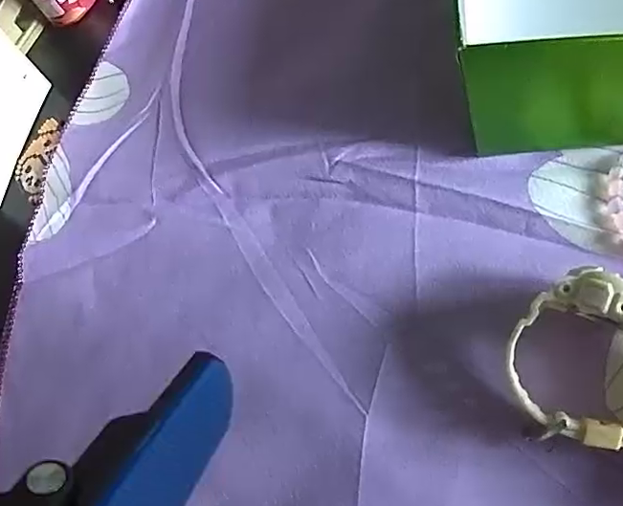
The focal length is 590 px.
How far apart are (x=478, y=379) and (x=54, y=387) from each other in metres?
0.209

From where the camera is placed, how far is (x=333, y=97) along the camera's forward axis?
284 millimetres

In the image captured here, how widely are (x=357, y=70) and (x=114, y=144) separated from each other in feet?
0.475

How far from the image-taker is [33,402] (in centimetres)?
28.1

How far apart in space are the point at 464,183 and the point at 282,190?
0.275 feet

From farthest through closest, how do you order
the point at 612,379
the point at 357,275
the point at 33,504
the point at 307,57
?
the point at 307,57
the point at 357,275
the point at 612,379
the point at 33,504

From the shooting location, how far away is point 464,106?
25.7 centimetres

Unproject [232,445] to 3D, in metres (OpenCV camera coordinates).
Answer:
(-0.036, 0.080, 0.237)

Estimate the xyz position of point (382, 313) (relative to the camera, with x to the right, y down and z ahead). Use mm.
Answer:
(28, 24, 235)

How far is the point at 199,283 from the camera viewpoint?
270 millimetres

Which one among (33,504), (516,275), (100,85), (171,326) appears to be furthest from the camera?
(100,85)

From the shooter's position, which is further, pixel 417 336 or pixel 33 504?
pixel 417 336

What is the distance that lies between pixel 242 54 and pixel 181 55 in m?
0.044

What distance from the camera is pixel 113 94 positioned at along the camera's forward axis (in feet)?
1.127

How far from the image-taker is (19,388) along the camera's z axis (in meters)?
0.288

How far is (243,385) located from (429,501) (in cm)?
8.9

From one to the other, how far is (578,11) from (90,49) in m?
0.322

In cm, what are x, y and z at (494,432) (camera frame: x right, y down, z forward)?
(6.4, 6.8, 20.3)

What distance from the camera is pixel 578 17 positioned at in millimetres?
254

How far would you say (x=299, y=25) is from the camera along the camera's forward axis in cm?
31.3

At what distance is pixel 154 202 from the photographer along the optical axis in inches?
11.70

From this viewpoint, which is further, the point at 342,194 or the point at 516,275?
the point at 342,194

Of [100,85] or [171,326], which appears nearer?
[171,326]
